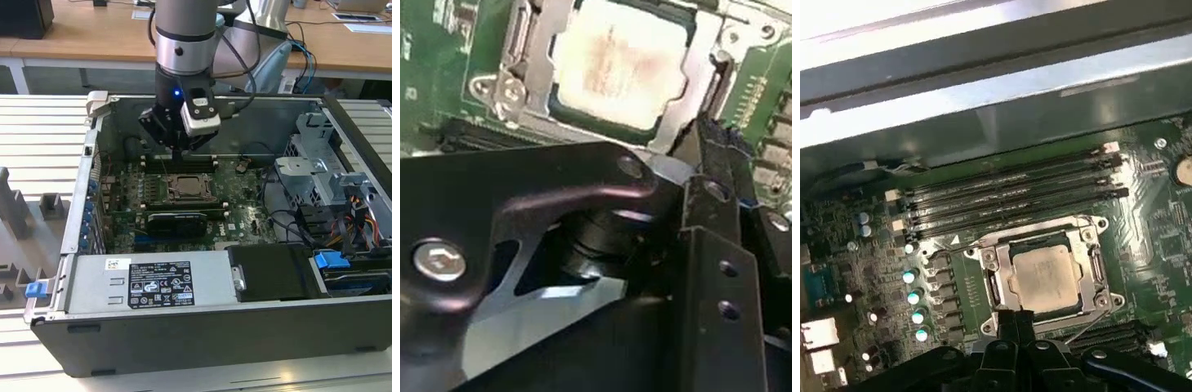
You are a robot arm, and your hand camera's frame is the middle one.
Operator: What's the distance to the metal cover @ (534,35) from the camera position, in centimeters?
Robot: From where the picture was taken, the metal cover @ (534,35) is about 20.4 centimeters away.
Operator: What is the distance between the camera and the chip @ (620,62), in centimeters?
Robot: The camera sees the chip @ (620,62) at a depth of 20.4 centimeters.
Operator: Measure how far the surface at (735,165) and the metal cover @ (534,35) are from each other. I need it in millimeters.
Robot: In the real scene, the surface at (735,165) and the metal cover @ (534,35) are separated by 98 millimeters, point to point.
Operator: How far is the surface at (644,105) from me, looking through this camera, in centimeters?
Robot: From the lens, the surface at (644,105) is about 21.2 centimeters away.
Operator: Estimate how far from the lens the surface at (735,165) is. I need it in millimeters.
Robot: Seen from the camera, the surface at (735,165) lies at a depth of 141 millimeters.
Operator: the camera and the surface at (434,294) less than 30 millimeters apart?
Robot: No
